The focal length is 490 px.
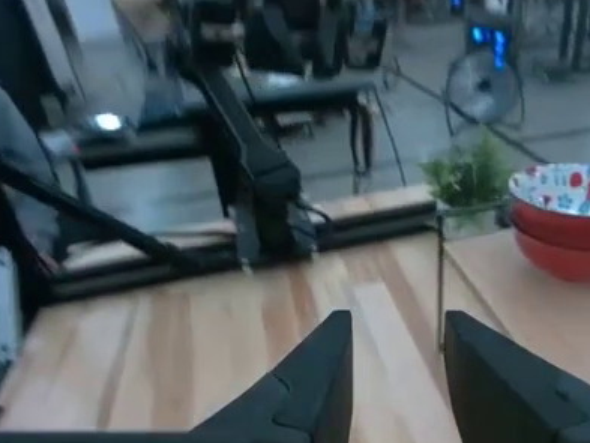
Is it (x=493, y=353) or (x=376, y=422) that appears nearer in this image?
(x=493, y=353)

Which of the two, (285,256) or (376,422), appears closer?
(376,422)

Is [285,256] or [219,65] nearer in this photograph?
[219,65]

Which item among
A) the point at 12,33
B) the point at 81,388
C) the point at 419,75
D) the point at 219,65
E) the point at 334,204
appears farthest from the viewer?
the point at 419,75

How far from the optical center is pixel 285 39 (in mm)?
433

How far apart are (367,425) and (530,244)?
0.245m

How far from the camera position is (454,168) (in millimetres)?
727

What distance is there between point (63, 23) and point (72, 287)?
4.067m

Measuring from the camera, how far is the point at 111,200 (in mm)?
3054

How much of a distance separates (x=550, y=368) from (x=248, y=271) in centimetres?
70.8

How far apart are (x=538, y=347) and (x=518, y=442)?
1.069ft

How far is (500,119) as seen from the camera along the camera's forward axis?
12.150ft

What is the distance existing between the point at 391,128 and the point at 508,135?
86.3 cm

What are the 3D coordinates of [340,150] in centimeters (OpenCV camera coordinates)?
(29.8, -45.0, 313.9)

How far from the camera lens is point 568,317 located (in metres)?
0.366

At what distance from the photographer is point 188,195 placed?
2953mm

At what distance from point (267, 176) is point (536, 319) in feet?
1.456

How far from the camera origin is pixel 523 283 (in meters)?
0.413

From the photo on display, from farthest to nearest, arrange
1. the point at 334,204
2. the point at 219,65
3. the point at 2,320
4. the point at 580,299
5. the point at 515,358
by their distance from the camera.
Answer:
the point at 334,204
the point at 2,320
the point at 219,65
the point at 580,299
the point at 515,358

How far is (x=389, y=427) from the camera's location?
47.6 cm

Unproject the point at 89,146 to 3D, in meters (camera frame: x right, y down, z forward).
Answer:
(-0.482, -0.176, 1.221)

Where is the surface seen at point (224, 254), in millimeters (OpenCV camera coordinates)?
(-109, 53, 787)

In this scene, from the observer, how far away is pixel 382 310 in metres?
0.639
